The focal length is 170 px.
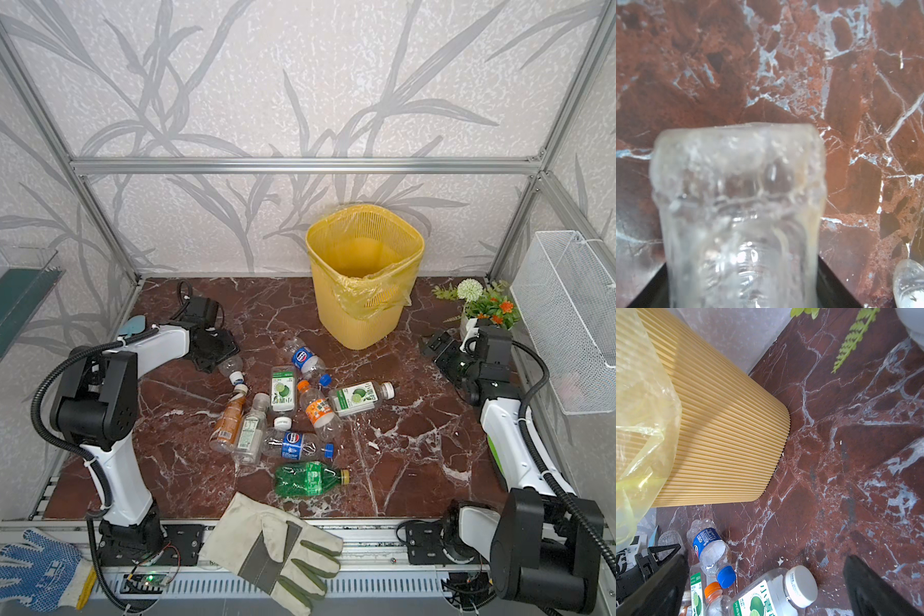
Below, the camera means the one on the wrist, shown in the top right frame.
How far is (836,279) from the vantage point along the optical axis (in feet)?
0.233

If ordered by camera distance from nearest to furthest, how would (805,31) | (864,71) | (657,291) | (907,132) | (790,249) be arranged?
(657,291)
(790,249)
(805,31)
(864,71)
(907,132)

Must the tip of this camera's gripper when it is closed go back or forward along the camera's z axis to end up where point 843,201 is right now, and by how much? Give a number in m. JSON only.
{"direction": "forward", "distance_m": 0.051}

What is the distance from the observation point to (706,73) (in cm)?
8.7

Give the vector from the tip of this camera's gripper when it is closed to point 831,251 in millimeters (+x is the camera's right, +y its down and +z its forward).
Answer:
(62, 22, 53)

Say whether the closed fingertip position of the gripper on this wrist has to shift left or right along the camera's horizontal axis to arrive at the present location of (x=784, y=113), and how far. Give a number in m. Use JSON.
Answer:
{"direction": "right", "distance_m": 0.023}

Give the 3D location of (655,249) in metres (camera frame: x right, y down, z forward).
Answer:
(-0.063, 0.049, 0.087)

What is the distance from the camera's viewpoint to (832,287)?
67 millimetres

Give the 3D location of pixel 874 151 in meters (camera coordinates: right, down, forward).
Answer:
(0.080, -0.002, 0.150)

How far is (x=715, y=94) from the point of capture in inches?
3.55

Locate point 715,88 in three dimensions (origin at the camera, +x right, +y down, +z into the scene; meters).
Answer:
(-0.030, -0.033, 0.090)

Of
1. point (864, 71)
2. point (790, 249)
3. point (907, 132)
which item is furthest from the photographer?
point (907, 132)

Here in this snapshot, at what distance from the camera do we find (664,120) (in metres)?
0.081

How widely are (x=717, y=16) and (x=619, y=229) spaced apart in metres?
0.114

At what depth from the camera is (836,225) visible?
144mm

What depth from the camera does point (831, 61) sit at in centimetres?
12.0

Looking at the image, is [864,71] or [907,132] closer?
[864,71]

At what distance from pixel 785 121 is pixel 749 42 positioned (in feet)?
0.152

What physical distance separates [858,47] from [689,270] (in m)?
0.157

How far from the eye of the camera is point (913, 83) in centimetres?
15.7

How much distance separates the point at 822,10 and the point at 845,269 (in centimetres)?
18.1

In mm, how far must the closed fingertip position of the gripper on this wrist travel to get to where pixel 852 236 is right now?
102

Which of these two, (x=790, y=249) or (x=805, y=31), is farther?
(x=805, y=31)

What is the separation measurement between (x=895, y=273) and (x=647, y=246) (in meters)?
0.216

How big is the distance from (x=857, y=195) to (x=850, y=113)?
6.0 cm

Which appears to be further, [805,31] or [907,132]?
[907,132]

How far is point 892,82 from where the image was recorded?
5.77 inches
